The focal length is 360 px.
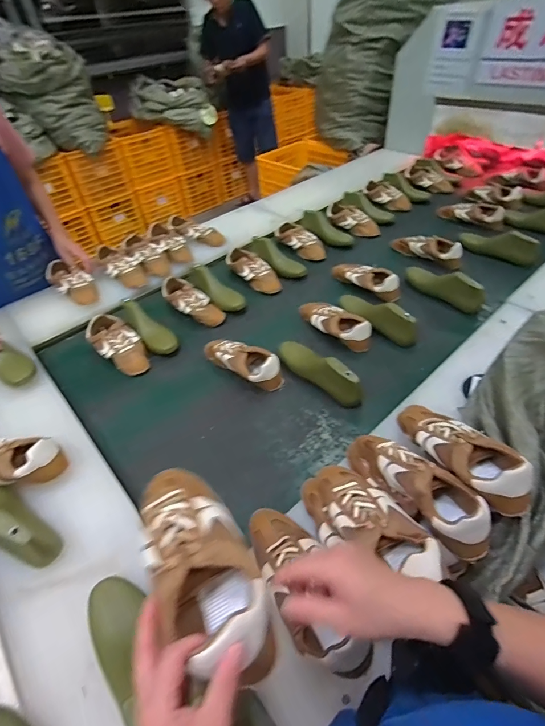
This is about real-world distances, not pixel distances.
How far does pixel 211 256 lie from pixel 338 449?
0.845 meters

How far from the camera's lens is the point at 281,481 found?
28.17 inches

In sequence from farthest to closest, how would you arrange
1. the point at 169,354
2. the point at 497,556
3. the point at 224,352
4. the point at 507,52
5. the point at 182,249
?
the point at 507,52
the point at 182,249
the point at 169,354
the point at 224,352
the point at 497,556

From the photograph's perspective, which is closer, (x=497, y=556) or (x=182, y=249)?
(x=497, y=556)

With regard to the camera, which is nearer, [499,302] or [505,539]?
[505,539]

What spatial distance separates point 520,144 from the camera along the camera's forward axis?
1.655 m

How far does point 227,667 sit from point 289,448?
0.493 m

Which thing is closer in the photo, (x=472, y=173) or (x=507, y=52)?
(x=507, y=52)

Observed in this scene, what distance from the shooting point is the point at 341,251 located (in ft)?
4.338

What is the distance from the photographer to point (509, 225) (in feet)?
4.310

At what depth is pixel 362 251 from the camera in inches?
51.86

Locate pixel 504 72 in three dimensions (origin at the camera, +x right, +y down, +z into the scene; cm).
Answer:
(93.5, -117.1, 145.7)

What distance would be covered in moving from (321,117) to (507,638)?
254.5 cm

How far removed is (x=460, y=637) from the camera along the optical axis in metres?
0.292

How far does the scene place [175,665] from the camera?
274 mm

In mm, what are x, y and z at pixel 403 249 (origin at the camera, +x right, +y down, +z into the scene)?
(452, -391, 1251)

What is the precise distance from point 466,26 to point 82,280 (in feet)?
5.806

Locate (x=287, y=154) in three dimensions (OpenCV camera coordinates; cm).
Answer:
(8.7, -125.3, 217.3)

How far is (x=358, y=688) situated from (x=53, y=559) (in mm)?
490

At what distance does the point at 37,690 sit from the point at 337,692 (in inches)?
15.30

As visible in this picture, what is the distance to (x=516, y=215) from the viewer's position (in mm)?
1399

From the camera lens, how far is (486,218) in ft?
4.347

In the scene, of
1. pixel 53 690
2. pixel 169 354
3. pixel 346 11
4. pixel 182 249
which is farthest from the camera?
pixel 346 11
